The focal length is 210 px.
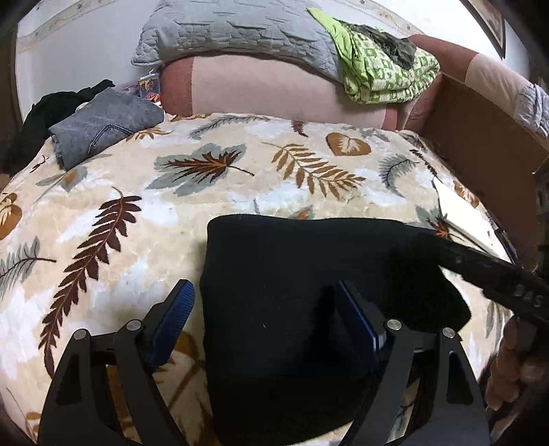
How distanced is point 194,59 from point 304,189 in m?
0.48

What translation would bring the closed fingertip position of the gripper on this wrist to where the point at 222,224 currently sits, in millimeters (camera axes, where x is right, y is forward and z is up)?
(-30, 23, 35)

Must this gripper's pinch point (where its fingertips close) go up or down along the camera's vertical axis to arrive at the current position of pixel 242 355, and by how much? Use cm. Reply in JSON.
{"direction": "down", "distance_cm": 3.8}

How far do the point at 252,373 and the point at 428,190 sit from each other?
46.1 cm

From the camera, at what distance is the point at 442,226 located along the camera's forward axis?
0.27m

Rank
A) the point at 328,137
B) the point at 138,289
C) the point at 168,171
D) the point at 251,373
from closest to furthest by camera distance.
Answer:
the point at 251,373
the point at 138,289
the point at 168,171
the point at 328,137

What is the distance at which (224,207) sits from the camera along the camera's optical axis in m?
0.24

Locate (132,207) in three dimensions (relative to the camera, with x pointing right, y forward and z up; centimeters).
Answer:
(-15.5, 21.6, 1.9)

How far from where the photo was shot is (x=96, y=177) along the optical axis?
9.47 inches

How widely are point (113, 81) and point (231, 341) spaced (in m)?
0.97

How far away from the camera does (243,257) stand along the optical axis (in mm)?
132

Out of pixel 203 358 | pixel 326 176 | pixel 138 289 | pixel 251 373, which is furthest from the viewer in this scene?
pixel 326 176

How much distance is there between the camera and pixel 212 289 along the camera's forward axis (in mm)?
124

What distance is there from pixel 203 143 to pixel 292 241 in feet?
0.93

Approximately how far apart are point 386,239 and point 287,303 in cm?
10.0

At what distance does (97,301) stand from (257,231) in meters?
0.16

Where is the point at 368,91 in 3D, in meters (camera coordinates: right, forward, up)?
(0.303, 0.466, 0.382)

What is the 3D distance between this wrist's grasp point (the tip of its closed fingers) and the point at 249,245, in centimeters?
2.4

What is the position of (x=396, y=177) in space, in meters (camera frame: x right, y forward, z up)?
(0.269, 0.360, 0.094)

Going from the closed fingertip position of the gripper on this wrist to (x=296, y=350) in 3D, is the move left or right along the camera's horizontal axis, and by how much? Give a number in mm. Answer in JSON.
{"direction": "right", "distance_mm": 19}

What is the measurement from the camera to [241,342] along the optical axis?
0.10m

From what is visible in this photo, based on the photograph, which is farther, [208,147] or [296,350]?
[208,147]

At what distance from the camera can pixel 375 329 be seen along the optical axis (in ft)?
0.23

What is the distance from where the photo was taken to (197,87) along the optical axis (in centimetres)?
44.7

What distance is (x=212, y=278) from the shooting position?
129 mm

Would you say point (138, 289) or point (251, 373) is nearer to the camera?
point (251, 373)
